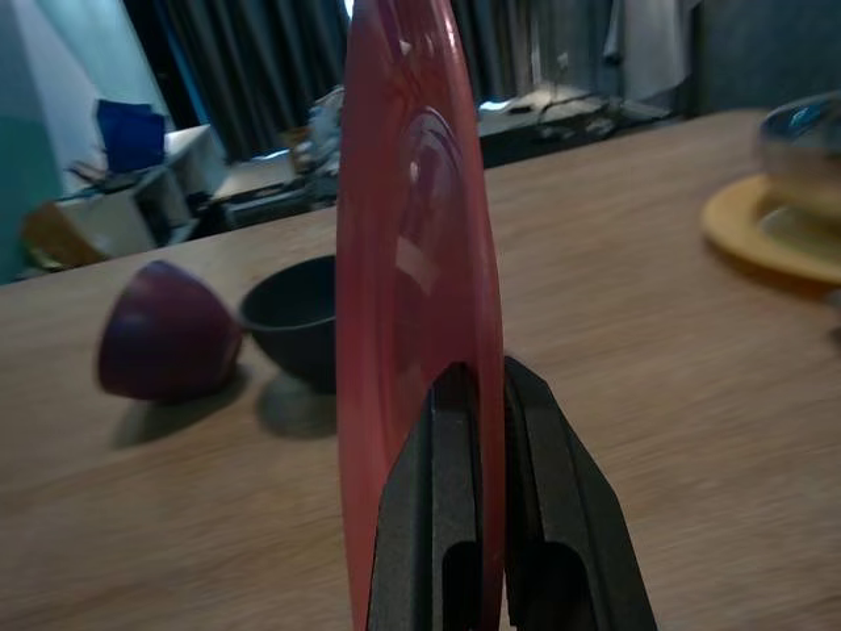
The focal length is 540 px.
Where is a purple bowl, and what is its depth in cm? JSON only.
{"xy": [171, 342], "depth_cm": 30.7}
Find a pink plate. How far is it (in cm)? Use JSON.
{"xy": [396, 243], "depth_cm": 16.9}
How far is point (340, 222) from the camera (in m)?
0.21
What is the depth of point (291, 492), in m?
0.25
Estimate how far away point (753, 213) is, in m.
0.37
